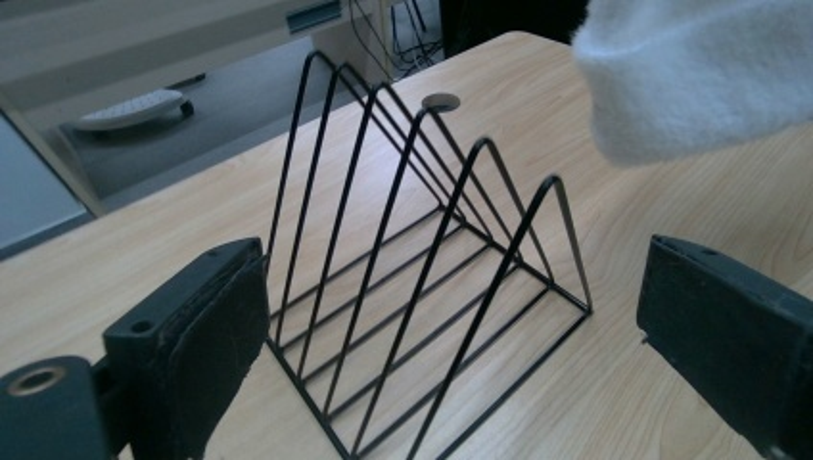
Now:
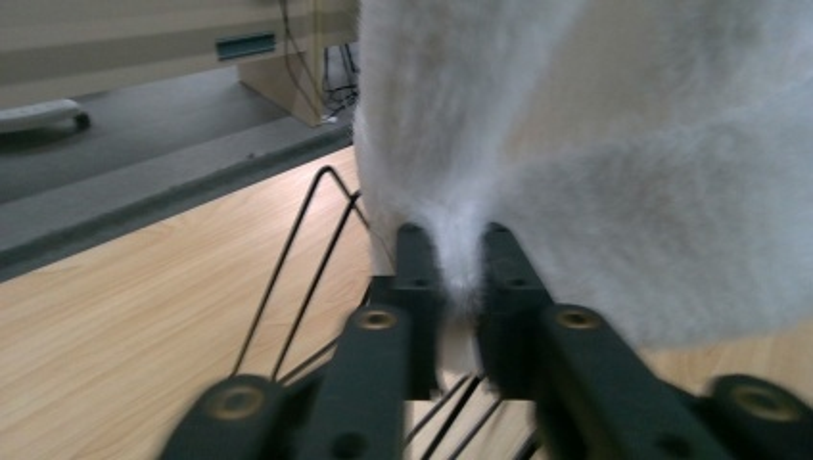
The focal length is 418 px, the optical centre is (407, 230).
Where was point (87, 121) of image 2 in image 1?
[191, 109]
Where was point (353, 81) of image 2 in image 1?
[423, 40]
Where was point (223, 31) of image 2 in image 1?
[292, 4]
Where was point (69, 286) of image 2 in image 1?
[153, 215]
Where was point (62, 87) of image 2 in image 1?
[164, 76]
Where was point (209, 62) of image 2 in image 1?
[284, 35]
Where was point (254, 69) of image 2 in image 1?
[326, 39]
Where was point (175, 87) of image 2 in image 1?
[260, 68]
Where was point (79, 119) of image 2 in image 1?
[184, 108]
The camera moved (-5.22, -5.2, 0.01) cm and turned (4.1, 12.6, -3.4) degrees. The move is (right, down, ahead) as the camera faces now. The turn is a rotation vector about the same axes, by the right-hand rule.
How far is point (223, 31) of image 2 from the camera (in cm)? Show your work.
Same point in image 1: (292, 4)
Lens distortion: small
Without the rotation = (292, 4) rotated by (-4.1, -12.6, 3.4) degrees = (206, 15)
Disparity in x = 206 - 223 = -17 px
Pixels from centre = 206 - 407 = -201 px
Depth = (focal length × move right - pixels from centre × move ahead) / disparity = (418 × (-5.22) - (-201) × 0.01) / (-17) = (-2181.96 - (-2.01)) / (-17) = -2179.95 / (-17) = 128.2 cm
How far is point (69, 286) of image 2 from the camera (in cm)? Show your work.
Same point in image 1: (153, 215)
Lens distortion: small
Without the rotation = (153, 215) rotated by (-4.1, -12.6, 3.4) degrees = (6, 224)
Disparity in x = 6 - 69 = -63 px
Pixels from centre = 6 - 407 = -401 px
Depth = (focal length × move right - pixels from centre × move ahead) / disparity = (418 × (-5.22) - (-401) × 0.01) / (-63) = (-2181.96 - (-4.01)) / (-63) = -2177.95 / (-63) = 34.6 cm
